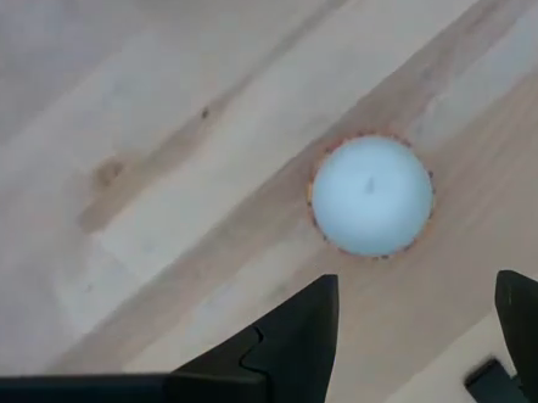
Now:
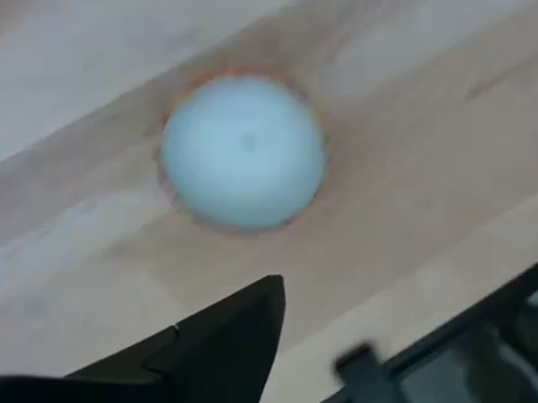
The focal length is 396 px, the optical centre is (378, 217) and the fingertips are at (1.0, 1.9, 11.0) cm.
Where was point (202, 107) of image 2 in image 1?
[336, 166]
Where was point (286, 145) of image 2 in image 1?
[399, 185]
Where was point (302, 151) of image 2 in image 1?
[412, 188]
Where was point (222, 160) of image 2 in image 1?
[353, 204]
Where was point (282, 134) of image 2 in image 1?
[396, 175]
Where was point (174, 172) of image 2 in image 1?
[321, 219]
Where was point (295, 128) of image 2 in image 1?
[404, 170]
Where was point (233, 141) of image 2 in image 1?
[358, 189]
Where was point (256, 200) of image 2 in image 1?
[382, 232]
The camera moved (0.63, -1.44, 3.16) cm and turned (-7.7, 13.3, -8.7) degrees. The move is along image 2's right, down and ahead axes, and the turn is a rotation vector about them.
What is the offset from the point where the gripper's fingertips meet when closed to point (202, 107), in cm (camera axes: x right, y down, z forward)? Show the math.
Same point in image 1: (336, 166)
Lens distortion: small
Without the rotation = (336, 166) rotated by (7.7, -13.3, 8.7) degrees = (250, 93)
Parallax in x = 250 - 202 = 48 px
Pixels from centre = 250 - 378 = -128 px
Depth = (focal length * move right - pixels from centre * move ahead) / parallax = (396 * 0.63 - (-128) * 3.16) / 48 = (249.48 - (-404.48)) / 48 = 653.96 / 48 = 13.6 cm
Right of the camera = (x - centre x) * depth / focal length = (202 - 378) * 13.6 / 396 = -6.0 cm
Down from the camera = (y - centre y) * depth / focal length = (107 - 217) * 13.6 / 396 = -3.8 cm
Offset = (right, down, depth) - fingertips = (-6.0, -3.8, 13.6) - (1.0, 1.9, 11.0) = (-7.0, -5.7, 2.6) cm
If I closed now, would that point be between the fingertips? no
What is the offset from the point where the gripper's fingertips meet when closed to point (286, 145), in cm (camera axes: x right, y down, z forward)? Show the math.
Same point in image 1: (399, 185)
Lens distortion: small
Without the rotation = (399, 185) rotated by (7.7, -13.3, 8.7) degrees = (315, 126)
Parallax in x = 315 - 286 = 29 px
Pixels from centre = 315 - 378 = -63 px
Depth = (focal length * move right - pixels from centre * move ahead) / parallax = (396 * 0.63 - (-63) * 3.16) / 29 = (249.48 - (-199.08)) / 29 = 448.56 / 29 = 15.5 cm
Right of the camera = (x - centre x) * depth / focal length = (286 - 378) * 15.5 / 396 = -3.6 cm
Down from the camera = (y - centre y) * depth / focal length = (145 - 217) * 15.5 / 396 = -2.8 cm
Offset = (right, down, depth) - fingertips = (-3.6, -2.8, 15.5) - (1.0, 1.9, 11.0) = (-4.6, -4.7, 4.5) cm
If I closed now, would that point be between the fingertips? no
